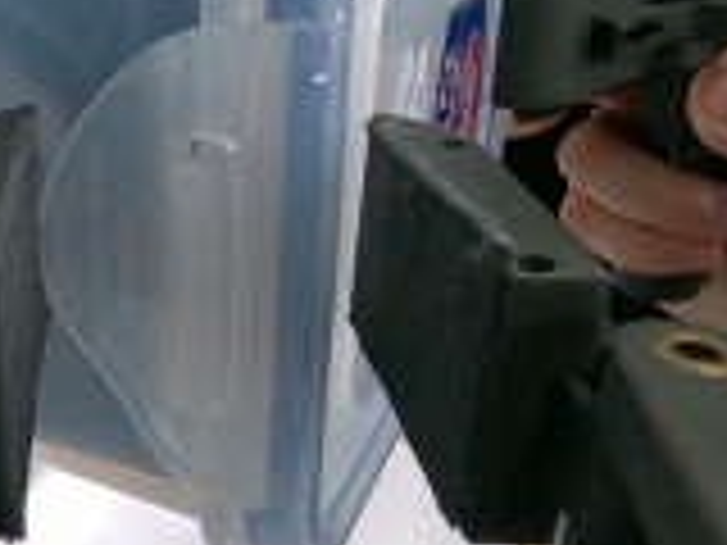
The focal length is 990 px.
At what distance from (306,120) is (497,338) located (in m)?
0.042

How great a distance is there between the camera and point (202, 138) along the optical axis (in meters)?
0.122

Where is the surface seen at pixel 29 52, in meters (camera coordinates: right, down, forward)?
(-0.050, -0.033, 0.141)

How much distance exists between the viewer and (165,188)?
0.421ft

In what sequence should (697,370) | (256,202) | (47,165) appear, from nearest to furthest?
1. (697,370)
2. (256,202)
3. (47,165)

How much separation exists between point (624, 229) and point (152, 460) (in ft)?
0.563

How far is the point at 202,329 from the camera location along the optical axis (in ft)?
0.439

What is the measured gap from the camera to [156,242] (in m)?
0.133

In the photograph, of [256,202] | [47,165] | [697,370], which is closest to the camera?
[697,370]

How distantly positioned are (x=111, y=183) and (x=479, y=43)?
0.261 feet

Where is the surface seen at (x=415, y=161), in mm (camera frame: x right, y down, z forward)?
(5, -11, 103)

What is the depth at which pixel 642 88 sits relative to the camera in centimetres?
27.7

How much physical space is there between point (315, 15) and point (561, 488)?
2.23 inches

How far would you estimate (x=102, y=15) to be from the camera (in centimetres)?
13.1

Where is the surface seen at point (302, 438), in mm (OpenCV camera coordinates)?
(-9, 22, 136)

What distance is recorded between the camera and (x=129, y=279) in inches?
5.44

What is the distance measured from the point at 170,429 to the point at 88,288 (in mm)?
24

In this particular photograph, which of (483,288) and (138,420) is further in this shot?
(138,420)

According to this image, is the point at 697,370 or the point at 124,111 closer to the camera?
the point at 697,370

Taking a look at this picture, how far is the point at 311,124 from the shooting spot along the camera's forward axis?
116mm

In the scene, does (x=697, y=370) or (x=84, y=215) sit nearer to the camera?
(x=697, y=370)

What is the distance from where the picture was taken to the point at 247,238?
0.125m
